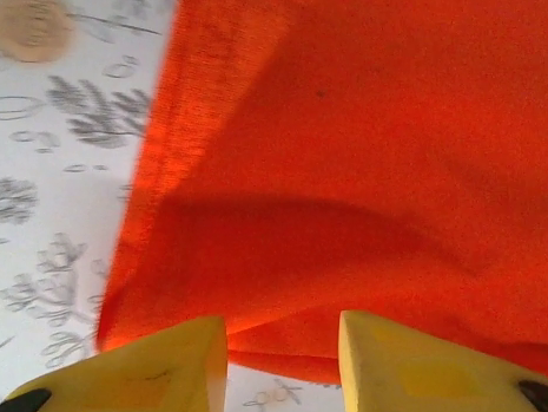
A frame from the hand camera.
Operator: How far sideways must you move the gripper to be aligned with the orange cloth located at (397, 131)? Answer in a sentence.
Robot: In the left-right direction, the orange cloth located at (397, 131) is displaced from the claw by 5.2 centimeters right.
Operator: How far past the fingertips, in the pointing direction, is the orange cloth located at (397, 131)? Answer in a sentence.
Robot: Along the tool axis, the orange cloth located at (397, 131) sits beyond the tool tip by 12.2 centimeters.
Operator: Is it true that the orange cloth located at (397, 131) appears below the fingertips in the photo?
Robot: No.
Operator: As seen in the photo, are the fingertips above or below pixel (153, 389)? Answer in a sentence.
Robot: The fingertips appear above pixel (153, 389) in the photo.
